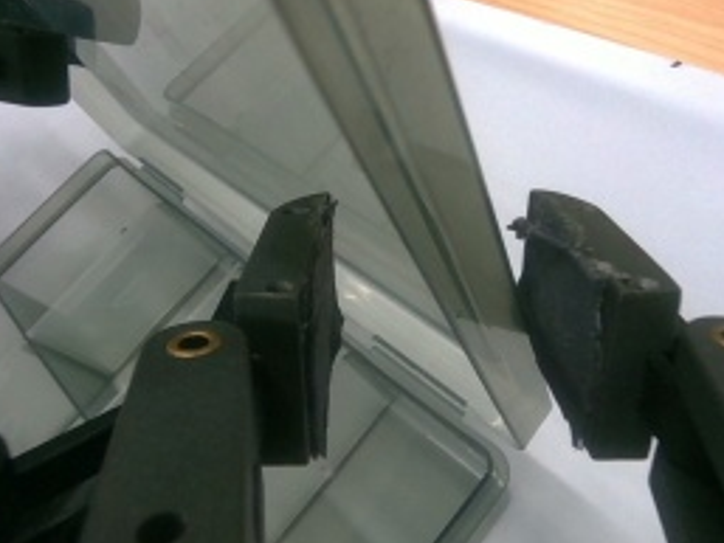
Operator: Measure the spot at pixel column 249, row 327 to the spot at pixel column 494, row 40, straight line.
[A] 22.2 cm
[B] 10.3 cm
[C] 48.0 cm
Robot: [A]
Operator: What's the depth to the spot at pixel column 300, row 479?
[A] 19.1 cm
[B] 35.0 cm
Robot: [A]
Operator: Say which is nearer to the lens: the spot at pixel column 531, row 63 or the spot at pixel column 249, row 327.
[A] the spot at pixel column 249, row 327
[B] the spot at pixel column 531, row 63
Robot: [A]
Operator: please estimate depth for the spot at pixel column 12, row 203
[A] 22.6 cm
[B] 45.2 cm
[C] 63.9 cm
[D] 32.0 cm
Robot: [D]
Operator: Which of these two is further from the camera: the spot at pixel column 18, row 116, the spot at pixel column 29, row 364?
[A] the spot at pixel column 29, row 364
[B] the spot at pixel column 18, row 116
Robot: [B]
